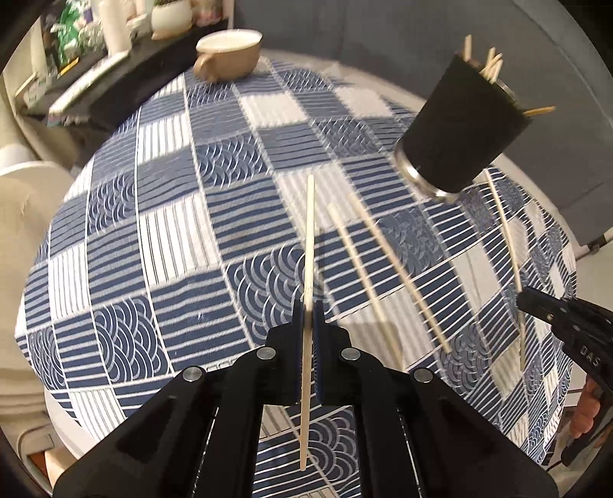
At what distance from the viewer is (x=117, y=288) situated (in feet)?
0.537

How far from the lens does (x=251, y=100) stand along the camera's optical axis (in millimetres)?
273

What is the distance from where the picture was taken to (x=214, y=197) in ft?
0.694

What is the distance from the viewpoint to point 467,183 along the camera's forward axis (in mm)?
241

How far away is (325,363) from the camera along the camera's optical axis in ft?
0.250

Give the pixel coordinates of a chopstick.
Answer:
(308, 245)

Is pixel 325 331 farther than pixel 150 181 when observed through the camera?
No

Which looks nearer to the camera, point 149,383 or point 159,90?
point 149,383

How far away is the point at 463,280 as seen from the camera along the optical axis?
0.225 metres

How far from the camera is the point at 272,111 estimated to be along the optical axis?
0.269 meters

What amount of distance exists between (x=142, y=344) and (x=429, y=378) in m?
0.205

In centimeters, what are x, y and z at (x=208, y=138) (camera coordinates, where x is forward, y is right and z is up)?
(23.7, -11.2, 12.8)

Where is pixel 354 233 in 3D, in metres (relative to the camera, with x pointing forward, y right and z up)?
(0.221, 0.046, 0.015)

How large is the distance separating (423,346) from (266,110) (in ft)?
1.079

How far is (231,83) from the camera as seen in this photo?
285 millimetres

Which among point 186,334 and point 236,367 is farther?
point 186,334

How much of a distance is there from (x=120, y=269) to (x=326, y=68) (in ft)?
1.573

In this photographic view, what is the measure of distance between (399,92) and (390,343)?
441 mm
